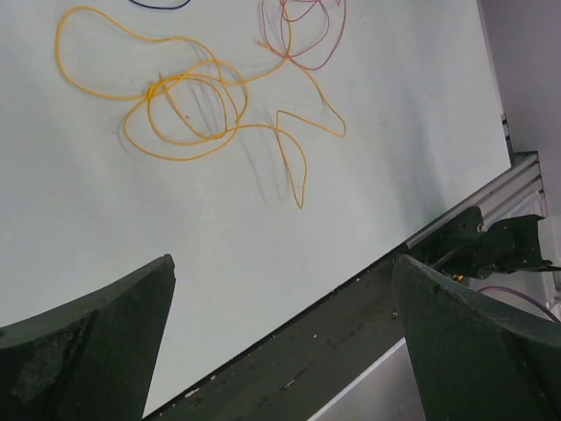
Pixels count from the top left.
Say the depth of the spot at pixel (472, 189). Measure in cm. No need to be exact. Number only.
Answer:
61
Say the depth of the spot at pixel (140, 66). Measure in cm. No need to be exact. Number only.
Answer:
35
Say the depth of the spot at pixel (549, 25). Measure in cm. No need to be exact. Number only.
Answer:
60
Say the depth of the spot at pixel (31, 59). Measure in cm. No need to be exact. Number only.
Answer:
31
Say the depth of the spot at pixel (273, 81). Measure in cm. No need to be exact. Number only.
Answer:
42
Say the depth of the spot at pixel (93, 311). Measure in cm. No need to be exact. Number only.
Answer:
9
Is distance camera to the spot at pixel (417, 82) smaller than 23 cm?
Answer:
no
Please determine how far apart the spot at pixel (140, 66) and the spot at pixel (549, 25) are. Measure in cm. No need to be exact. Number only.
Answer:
64
